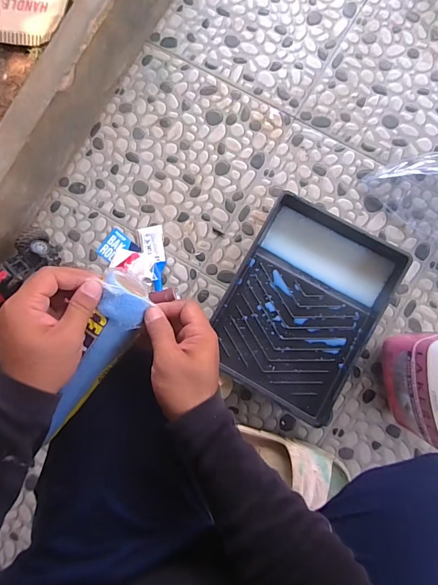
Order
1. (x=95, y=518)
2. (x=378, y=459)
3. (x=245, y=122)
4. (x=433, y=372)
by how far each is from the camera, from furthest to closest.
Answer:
(x=245, y=122), (x=378, y=459), (x=433, y=372), (x=95, y=518)

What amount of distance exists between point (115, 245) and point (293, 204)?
0.395 meters

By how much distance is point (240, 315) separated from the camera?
2.436 ft

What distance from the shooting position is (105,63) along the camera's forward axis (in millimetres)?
775

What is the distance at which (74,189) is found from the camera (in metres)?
0.827

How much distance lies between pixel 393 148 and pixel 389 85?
139 mm

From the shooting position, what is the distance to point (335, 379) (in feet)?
2.325

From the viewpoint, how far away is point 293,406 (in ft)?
2.315

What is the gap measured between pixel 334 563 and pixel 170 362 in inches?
9.00

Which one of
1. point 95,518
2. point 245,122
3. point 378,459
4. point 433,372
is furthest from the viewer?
point 245,122

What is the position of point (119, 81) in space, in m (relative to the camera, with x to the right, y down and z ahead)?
(-0.227, -0.482, 0.836)

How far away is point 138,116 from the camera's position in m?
0.828

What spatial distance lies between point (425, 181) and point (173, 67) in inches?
23.96

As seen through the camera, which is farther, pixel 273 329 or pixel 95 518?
pixel 273 329

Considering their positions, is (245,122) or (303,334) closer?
(303,334)

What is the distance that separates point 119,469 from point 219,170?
61.8 cm

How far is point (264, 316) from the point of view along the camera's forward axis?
0.743 metres

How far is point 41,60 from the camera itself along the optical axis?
2.347 feet

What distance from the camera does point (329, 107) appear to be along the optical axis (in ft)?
2.604

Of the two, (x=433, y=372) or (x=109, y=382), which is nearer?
(x=109, y=382)

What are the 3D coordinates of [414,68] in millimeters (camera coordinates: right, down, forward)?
(421, -481, 784)

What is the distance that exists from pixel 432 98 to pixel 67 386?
35.01 inches

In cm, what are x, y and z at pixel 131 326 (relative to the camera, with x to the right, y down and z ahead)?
(-9.0, 3.5, 37.7)
